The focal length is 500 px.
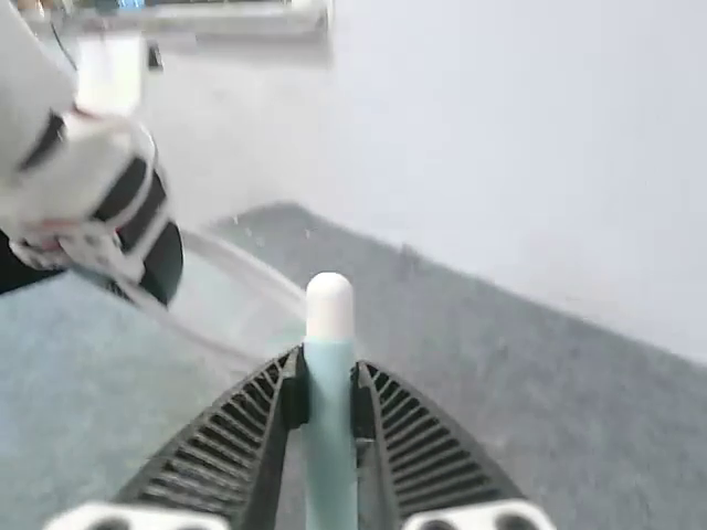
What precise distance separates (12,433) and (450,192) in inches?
18.07

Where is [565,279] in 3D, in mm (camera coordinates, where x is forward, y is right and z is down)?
(513, 207, 15)

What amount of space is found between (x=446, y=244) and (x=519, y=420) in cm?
27.2

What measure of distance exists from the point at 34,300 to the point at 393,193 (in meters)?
0.408

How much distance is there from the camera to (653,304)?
0.463 m

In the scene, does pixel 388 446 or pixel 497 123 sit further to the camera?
pixel 497 123

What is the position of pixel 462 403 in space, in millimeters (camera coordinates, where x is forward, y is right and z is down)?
(388, 77, 108)

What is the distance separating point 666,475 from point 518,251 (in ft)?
0.862

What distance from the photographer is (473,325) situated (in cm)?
47.4

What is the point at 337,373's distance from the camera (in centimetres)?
12.5

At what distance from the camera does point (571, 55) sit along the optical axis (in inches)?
16.89

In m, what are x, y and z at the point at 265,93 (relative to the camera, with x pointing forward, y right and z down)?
(0.723, -0.142, -0.250)

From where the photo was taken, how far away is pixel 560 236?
50.1 cm

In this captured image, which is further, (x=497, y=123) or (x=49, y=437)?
(x=497, y=123)

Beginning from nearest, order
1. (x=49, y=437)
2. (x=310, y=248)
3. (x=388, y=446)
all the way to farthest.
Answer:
(x=388, y=446) → (x=49, y=437) → (x=310, y=248)

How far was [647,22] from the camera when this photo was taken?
38.2 cm

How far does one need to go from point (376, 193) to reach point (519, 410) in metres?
0.355

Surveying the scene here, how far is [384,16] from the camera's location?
1.738 feet

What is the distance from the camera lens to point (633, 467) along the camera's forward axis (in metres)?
0.335

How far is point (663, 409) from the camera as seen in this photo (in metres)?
0.377

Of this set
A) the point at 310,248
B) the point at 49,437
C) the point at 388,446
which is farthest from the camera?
the point at 310,248

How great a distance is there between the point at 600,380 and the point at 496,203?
21.3 centimetres

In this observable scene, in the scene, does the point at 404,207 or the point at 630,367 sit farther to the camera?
the point at 404,207
